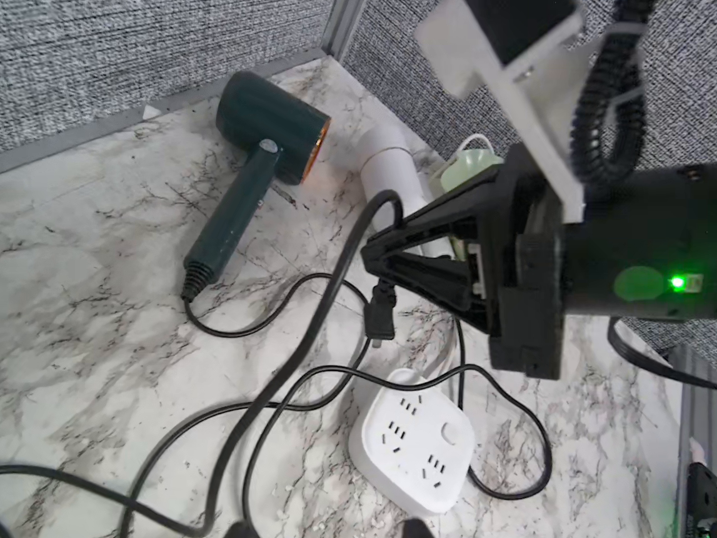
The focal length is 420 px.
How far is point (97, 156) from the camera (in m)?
0.398
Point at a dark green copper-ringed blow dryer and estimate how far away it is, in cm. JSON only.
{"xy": [267, 123], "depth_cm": 42.8}
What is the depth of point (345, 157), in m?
0.542
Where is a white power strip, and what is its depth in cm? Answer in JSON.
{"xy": [414, 433], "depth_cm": 34.9}
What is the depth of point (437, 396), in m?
0.376
